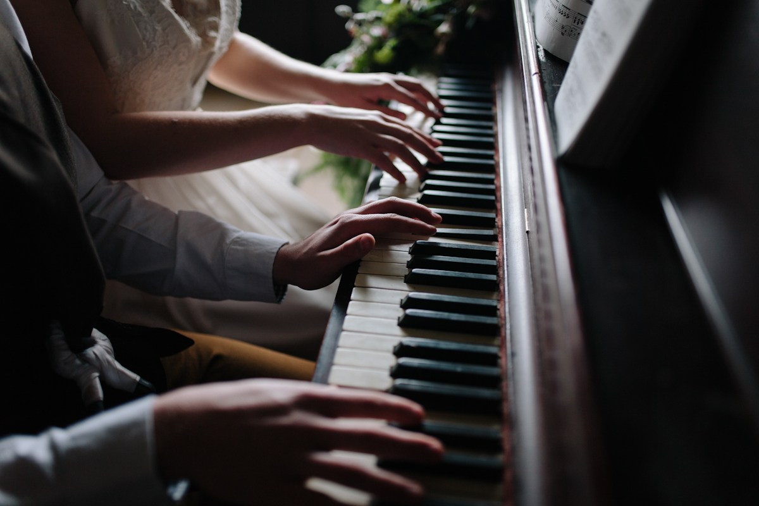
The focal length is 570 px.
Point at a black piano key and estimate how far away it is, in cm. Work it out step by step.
Pixel: (455, 467)
Edge pixels: (377, 465), (501, 468)
Apparent size = √((501 - 377)² + (468 - 465)²) = 124 px
Actual size ≈ 9.2 cm
Depth = focal length · actual size / apparent size = 570 · 9.2 / 124 = 42.3 cm
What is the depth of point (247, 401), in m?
0.42
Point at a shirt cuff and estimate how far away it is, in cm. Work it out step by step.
Pixel: (253, 269)
Edge pixels: (250, 232), (255, 300)
Apparent size = √((255 - 250)² + (300 - 232)²) = 68 px
Actual size ≈ 7.8 cm
Depth = focal length · actual size / apparent size = 570 · 7.8 / 68 = 65.4 cm
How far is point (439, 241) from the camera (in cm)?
61.1
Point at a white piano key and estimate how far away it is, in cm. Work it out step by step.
Pixel: (406, 331)
Edge pixels: (344, 322), (497, 342)
Apparent size = √((497 - 344)² + (342 - 322)²) = 154 px
Actual size ≈ 14.3 cm
Depth = focal length · actual size / apparent size = 570 · 14.3 / 154 = 52.9 cm
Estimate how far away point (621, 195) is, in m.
0.48
